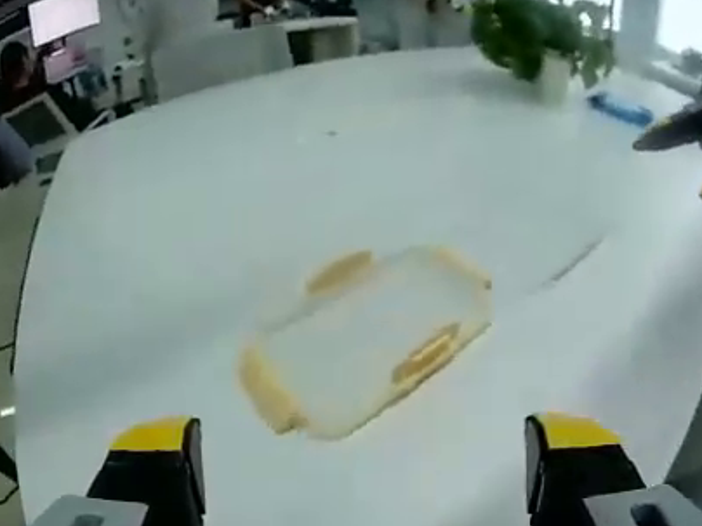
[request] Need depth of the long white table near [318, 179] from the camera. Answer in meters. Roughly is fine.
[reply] Estimated at 0.46 m.
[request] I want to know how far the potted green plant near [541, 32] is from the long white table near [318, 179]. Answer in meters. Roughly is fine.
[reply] Close to 0.61 m.
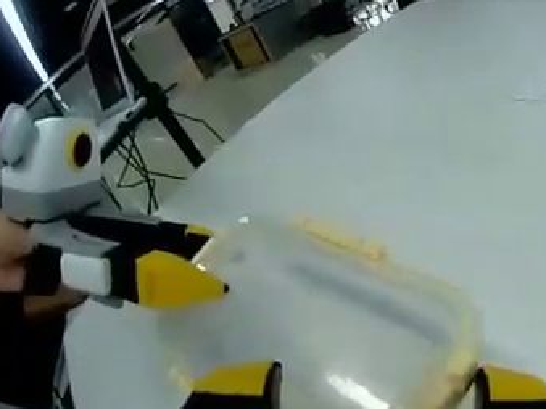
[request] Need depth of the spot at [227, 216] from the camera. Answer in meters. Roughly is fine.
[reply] Estimated at 0.41 m.
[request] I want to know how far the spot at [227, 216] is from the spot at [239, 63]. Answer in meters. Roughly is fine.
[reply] Close to 5.08 m.
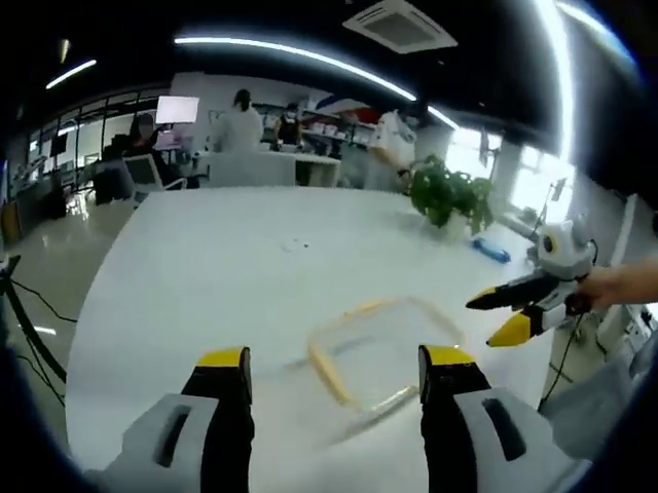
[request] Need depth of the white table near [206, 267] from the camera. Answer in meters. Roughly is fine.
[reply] Estimated at 0.37 m.
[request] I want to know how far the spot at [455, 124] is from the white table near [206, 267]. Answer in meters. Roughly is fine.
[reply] Close to 5.56 m.
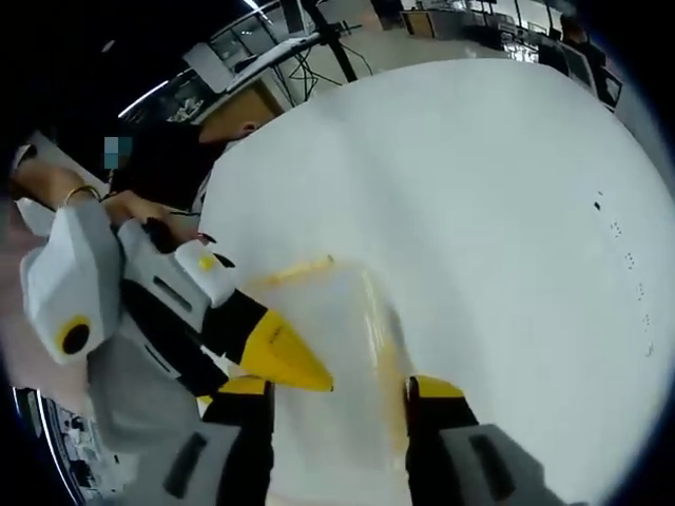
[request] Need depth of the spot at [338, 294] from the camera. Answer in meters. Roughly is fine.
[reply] Estimated at 0.21 m.
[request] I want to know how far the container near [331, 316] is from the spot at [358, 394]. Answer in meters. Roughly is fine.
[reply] Close to 0.08 m.
